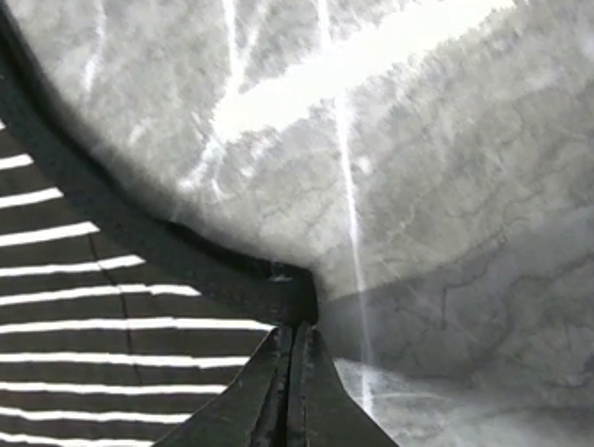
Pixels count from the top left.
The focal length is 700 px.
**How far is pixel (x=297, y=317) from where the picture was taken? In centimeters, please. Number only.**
15

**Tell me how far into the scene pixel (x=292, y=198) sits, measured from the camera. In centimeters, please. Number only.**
14

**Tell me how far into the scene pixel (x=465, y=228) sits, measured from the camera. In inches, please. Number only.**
5

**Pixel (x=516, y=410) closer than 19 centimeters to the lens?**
Yes.

